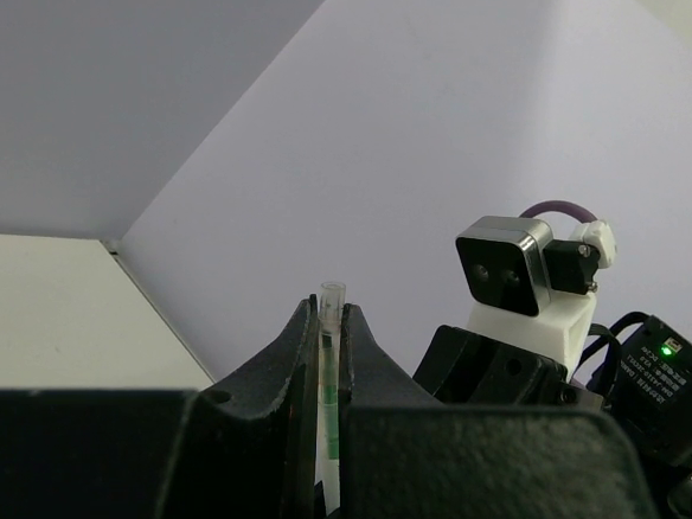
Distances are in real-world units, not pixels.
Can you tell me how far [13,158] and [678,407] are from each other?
713mm

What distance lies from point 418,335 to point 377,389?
0.66 m

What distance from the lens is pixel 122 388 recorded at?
604 millimetres

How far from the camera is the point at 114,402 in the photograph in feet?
0.12

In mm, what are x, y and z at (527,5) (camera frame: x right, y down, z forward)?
(277, -387, 694)

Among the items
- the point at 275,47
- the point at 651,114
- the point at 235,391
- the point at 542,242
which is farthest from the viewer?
the point at 275,47

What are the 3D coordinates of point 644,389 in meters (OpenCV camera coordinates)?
(0.151, 0.066, 0.230)

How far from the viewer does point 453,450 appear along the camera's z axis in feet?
0.11

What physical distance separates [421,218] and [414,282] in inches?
4.00

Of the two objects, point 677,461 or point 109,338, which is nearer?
point 677,461

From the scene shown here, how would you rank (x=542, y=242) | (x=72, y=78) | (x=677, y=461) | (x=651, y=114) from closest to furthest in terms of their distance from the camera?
(x=542, y=242) < (x=677, y=461) < (x=72, y=78) < (x=651, y=114)

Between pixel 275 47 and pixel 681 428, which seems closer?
pixel 681 428

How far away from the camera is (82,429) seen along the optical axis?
0.111 feet

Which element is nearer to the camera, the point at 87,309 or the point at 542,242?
the point at 542,242

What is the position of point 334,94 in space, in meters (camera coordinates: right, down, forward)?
(-0.018, -0.276, 0.773)

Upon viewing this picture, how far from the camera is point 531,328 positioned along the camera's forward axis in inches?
8.49

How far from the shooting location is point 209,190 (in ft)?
2.73

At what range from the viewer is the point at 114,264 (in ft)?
2.61

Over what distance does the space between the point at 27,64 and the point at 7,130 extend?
0.09m

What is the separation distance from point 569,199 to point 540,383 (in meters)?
0.56

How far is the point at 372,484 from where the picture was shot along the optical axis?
0.103 feet

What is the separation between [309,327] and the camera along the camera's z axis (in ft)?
0.39

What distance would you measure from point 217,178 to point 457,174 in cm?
41.8
